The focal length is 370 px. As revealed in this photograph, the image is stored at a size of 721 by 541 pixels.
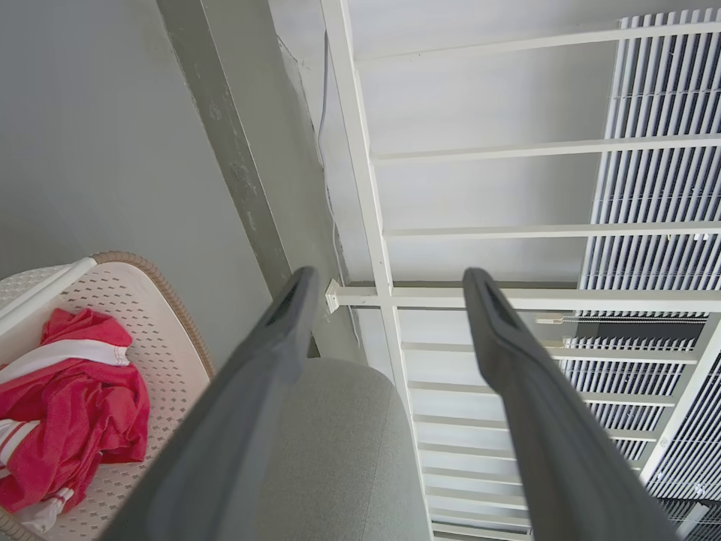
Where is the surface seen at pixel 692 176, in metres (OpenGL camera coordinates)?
(0.681, 0.193, -0.691)

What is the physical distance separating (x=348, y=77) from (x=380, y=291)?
517 millimetres

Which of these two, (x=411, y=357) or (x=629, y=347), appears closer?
(x=629, y=347)

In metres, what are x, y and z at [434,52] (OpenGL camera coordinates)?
(0.128, 0.378, -0.613)

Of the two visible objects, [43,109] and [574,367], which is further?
[574,367]

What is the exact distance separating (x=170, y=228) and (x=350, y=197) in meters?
0.563

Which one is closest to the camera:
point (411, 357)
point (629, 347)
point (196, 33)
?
point (196, 33)

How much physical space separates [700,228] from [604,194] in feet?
0.649

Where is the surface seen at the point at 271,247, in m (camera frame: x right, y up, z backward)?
(-0.188, 0.049, -0.785)

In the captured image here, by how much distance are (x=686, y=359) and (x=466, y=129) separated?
830mm

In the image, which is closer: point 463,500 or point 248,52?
point 248,52

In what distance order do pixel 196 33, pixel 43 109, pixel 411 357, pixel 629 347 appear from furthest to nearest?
pixel 411 357 → pixel 629 347 → pixel 196 33 → pixel 43 109

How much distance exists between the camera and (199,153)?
64.0 centimetres

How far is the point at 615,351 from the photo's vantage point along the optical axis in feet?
3.188

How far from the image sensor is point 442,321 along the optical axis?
123.7 centimetres

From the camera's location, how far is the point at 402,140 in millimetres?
971

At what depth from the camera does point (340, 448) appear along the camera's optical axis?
59.3cm

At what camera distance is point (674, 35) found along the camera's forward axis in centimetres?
59.4

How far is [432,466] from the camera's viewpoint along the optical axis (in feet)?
4.889

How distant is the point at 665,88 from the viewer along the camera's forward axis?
63.8cm

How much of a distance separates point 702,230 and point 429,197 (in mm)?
629

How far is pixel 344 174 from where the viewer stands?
1017 mm

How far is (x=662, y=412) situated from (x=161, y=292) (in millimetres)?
1359
